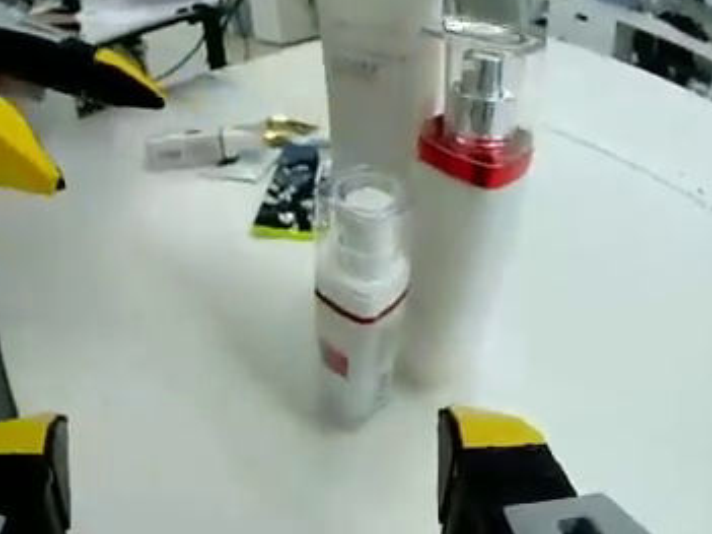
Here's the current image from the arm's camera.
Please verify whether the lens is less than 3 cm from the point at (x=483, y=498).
No.
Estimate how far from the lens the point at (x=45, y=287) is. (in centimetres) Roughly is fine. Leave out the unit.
26
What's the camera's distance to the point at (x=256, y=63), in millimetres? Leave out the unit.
661
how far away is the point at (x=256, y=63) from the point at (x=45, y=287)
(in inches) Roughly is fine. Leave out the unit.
22
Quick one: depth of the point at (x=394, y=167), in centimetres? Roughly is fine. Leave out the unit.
18
